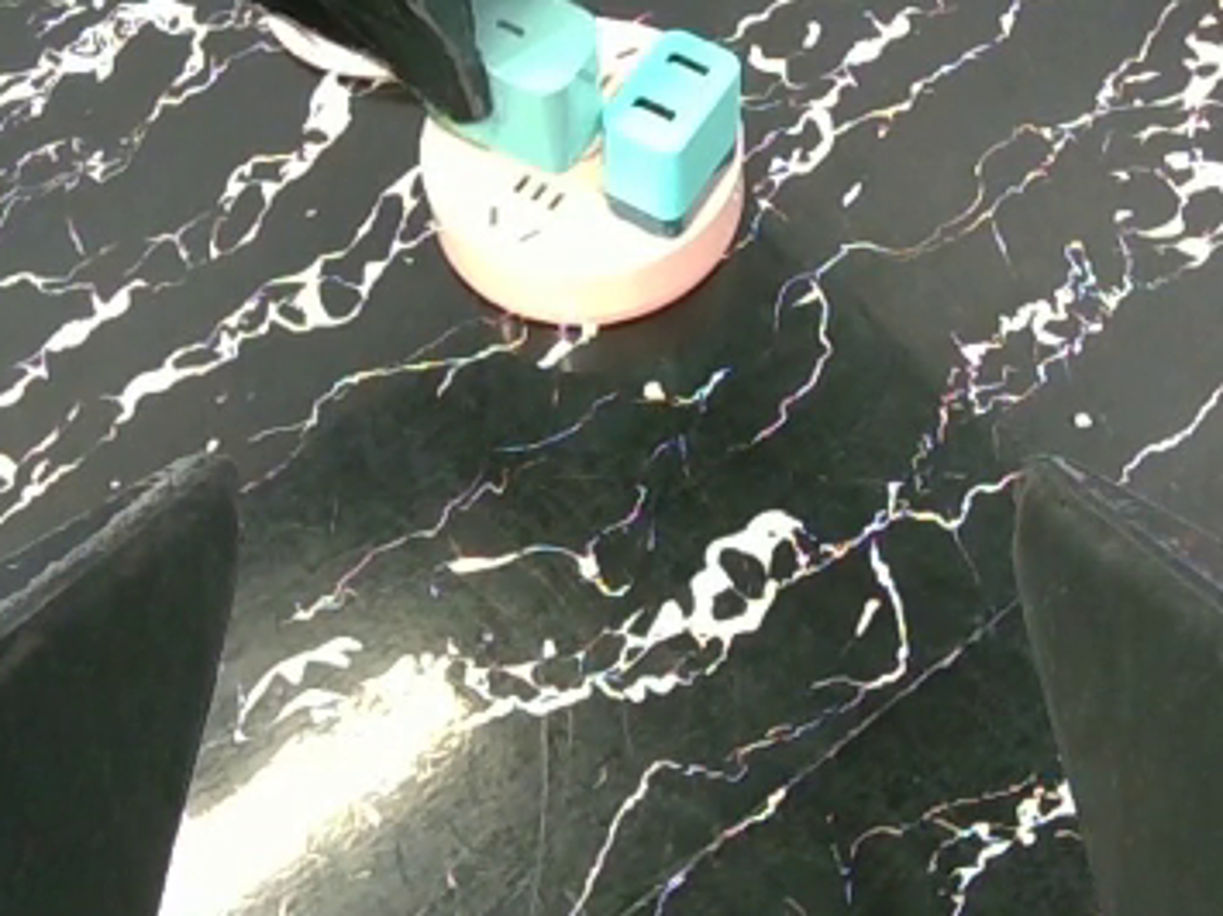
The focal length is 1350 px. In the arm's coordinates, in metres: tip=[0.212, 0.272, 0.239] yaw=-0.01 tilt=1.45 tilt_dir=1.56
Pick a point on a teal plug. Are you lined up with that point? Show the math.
Teal plug: pixel (535, 36)
Spot straight below the gripper: (679, 886)
Gap right in the image ≈ -0.028 m
Gap up in the image ≈ 0.178 m
Image right, in the arm's axes = (cos(yaw), sin(yaw)) = (cos(-0.01), sin(-0.01)) = (1.000, -0.010)
Image up, in the arm's axes = (-sin(yaw), cos(yaw)) = (0.010, 1.000)
Move = gap right · image right + gap up · image up = -0.028 · (1.000, -0.010) + 0.178 · (0.010, 1.000) = (-0.026, 0.178) m
Target = tip + move = (0.212, 0.272) + (-0.026, 0.178) = (0.186, 0.450) m
Length of the move = √((-0.026)² + 0.178²) = 0.180 m
Lined up (within 0.02 m)? 0.180 ≥ 0.02, so no
